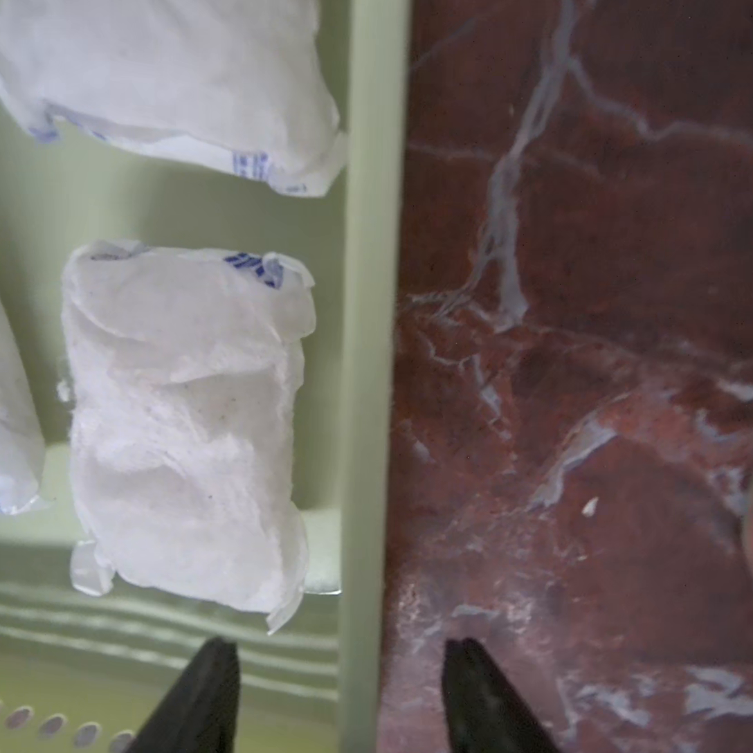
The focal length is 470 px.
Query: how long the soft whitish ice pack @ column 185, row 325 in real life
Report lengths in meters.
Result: Somewhere around 0.088 meters.
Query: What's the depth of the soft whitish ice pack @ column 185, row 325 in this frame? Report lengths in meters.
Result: Close to 0.110 meters.
